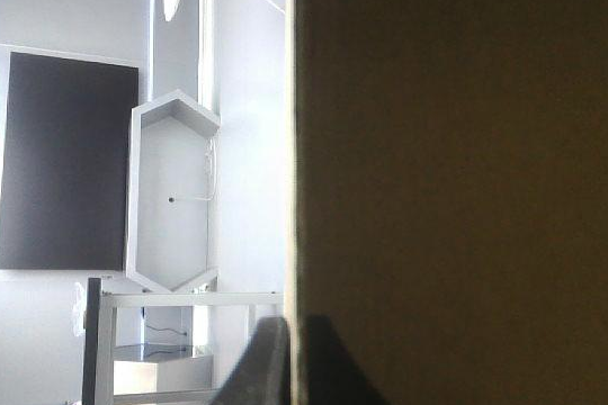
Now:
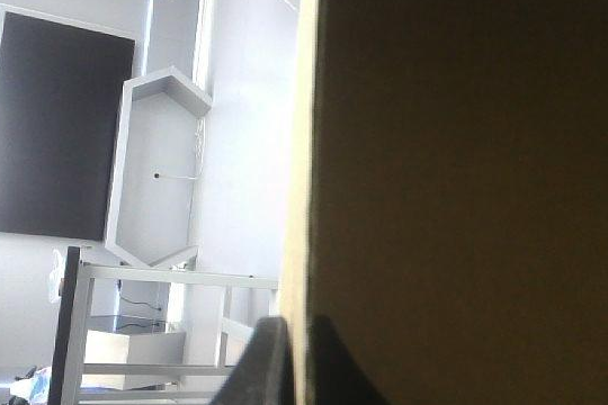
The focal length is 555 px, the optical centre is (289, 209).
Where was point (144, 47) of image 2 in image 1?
[149, 74]
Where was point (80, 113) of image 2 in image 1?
[91, 144]
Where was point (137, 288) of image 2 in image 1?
[161, 314]
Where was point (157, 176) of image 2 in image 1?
[171, 200]
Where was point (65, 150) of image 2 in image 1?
[79, 182]
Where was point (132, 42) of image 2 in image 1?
[136, 69]
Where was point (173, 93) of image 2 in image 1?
[181, 117]
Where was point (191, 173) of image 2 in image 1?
[205, 195]
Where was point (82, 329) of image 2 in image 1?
[109, 360]
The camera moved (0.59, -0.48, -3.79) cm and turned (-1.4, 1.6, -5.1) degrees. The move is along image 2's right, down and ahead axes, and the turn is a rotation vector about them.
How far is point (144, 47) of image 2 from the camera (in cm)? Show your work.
Same point in image 1: (149, 74)
Lens distortion: small
Corrected for the turn = (149, 74) rotated by (1.4, -1.6, 5.1) degrees = (145, 46)
Parallax in x = 145 - 144 = 1 px, too small to triangulate
Depth: about 517.7 cm
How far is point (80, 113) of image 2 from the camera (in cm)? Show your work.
Same point in image 1: (91, 144)
Lens distortion: small
Corrected for the turn = (91, 144) rotated by (1.4, -1.6, 5.1) degrees = (80, 111)
Parallax in y = 111 - 113 = -2 px, too small to triangulate
Depth: about 497.8 cm
